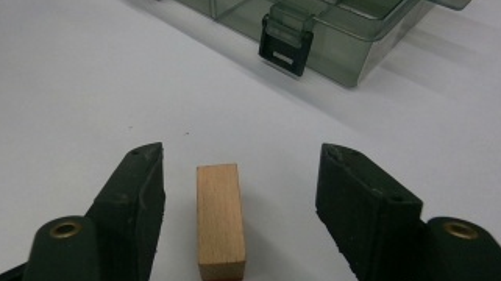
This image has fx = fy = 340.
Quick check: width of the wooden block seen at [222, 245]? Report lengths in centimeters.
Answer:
1.4 cm wide.
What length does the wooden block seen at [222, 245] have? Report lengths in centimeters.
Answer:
It comes to about 3.9 cm.
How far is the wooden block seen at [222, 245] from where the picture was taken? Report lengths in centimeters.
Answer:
Depth: 10.5 cm.
